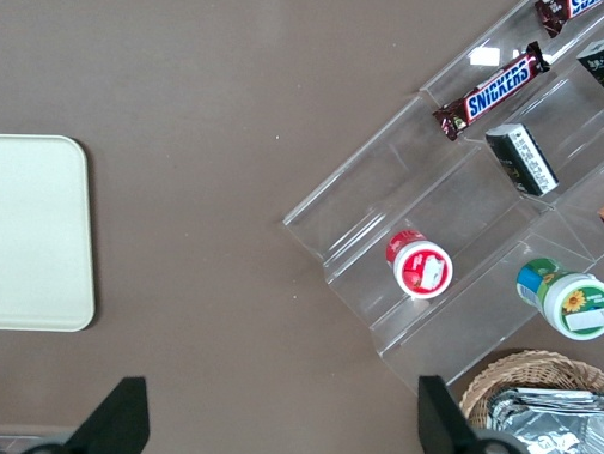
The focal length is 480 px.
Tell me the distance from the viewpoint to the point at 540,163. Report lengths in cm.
roughly 42.9 cm

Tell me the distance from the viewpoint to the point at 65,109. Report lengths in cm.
roughly 59.1 cm

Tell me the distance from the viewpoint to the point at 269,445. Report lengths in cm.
roughly 66.3 cm

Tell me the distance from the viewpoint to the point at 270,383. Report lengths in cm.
roughly 64.5 cm

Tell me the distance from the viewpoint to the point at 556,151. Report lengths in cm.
roughly 56.2 cm

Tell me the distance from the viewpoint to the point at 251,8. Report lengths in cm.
roughly 55.6 cm

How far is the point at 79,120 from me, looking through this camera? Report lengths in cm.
roughly 59.2 cm

